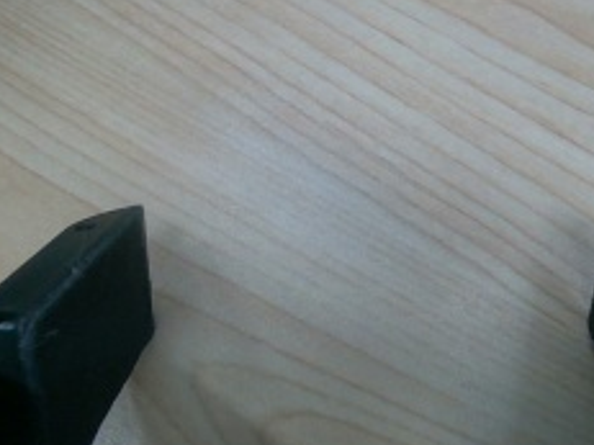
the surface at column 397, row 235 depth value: 0.11 m.
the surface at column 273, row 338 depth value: 0.10 m.
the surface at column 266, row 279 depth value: 0.11 m.
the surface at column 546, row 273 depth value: 0.10 m.
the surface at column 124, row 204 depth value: 0.11 m.
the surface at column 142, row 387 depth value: 0.10 m.
